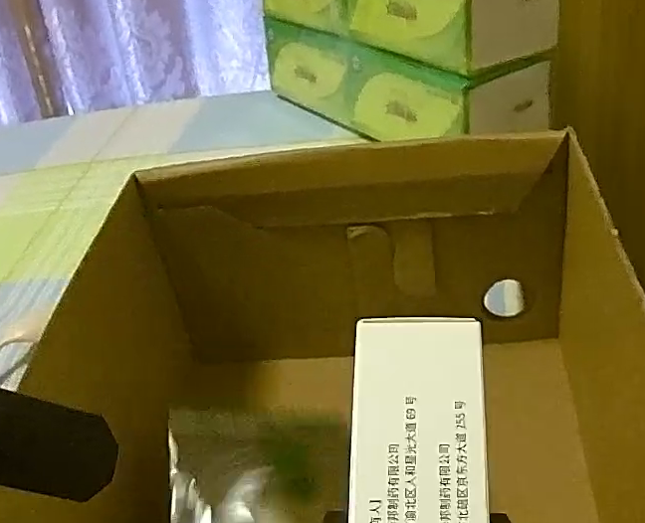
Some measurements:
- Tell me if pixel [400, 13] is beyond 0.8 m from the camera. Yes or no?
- No.
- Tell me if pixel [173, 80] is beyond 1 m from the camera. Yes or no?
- Yes.
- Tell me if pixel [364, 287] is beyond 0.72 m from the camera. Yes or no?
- No.
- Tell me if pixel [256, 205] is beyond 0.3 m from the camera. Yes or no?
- Yes.
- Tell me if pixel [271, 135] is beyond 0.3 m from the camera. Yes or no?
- Yes.
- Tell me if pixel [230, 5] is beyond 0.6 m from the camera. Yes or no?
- Yes.
